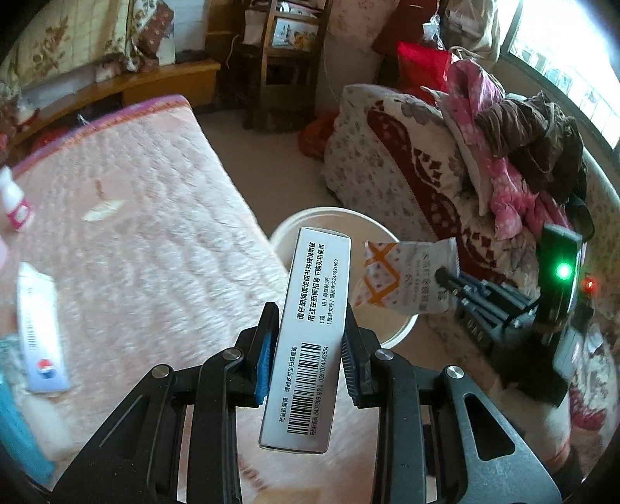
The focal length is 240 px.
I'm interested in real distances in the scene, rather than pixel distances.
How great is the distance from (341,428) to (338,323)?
13.5 centimetres

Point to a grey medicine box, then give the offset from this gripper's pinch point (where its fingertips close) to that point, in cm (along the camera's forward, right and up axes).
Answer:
[308,332], offset (-4.0, 0.1, 0.3)

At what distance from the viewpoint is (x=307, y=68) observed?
109.1cm

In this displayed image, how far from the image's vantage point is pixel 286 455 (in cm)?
13.8

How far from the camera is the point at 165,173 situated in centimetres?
28.9

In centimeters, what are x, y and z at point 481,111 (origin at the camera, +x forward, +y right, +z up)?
(40.6, 44.5, 36.2)

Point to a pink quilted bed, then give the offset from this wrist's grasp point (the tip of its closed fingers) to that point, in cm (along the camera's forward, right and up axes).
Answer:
(127, 232), offset (9.0, -20.9, 5.9)

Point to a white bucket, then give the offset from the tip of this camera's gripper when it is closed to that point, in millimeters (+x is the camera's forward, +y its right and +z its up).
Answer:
(398, 329), offset (215, 145, -86)

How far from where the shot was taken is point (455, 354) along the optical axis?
2.197 ft

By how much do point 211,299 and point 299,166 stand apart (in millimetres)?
1010

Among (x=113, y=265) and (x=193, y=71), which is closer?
(x=113, y=265)

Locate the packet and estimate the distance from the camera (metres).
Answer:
(403, 275), 0.244 metres

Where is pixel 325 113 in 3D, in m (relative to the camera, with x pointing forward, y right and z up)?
(1.203, 0.106, 0.801)

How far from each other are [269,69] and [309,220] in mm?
1159

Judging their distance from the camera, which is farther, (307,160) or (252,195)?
(307,160)

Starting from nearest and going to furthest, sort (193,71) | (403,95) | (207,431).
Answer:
(207,431) < (403,95) < (193,71)

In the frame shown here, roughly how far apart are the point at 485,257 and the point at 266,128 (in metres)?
1.229

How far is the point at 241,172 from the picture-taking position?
1007mm

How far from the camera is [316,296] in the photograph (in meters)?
0.100

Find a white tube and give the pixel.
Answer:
[42, 329]

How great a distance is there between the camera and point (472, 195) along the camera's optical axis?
52.6 centimetres

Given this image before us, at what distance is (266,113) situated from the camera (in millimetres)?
1130
